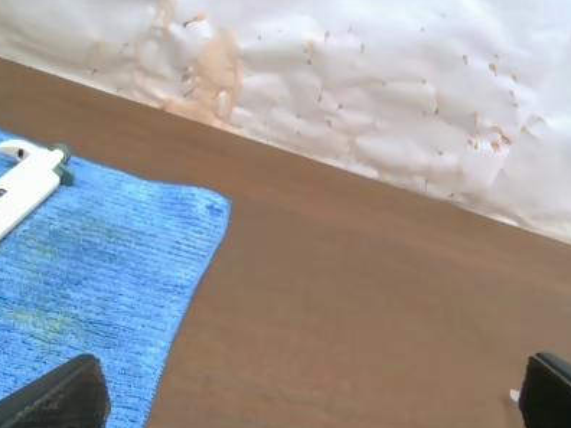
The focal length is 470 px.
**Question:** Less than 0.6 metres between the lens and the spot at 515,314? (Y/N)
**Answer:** Y

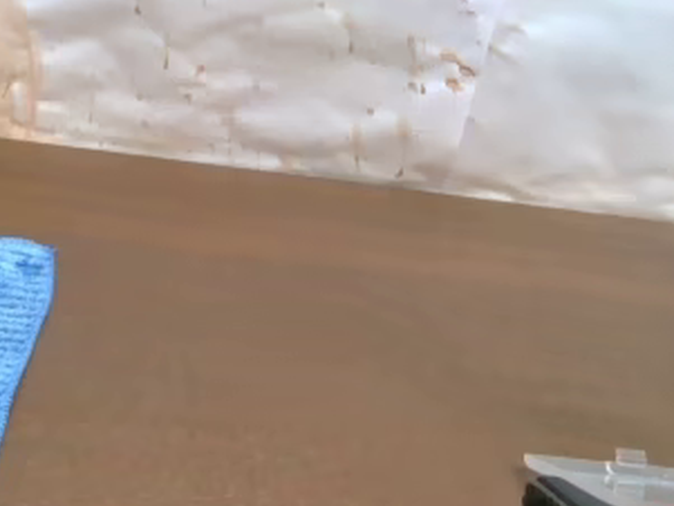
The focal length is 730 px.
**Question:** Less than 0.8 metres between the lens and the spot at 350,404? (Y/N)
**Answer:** Y

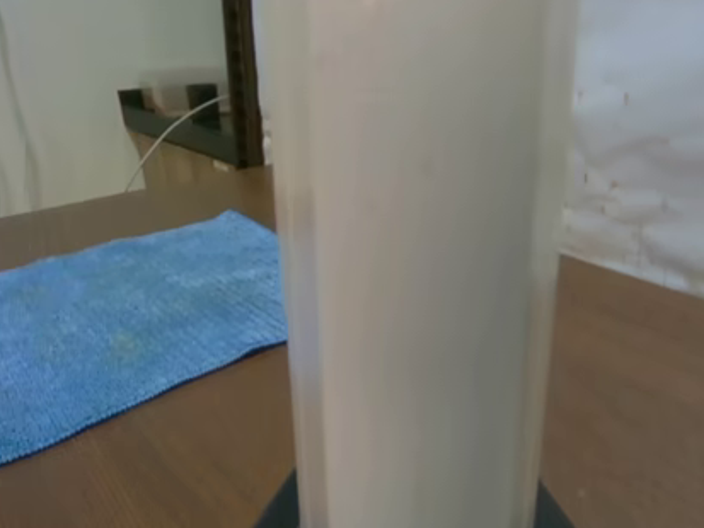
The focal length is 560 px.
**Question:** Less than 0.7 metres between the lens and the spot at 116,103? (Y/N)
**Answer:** N

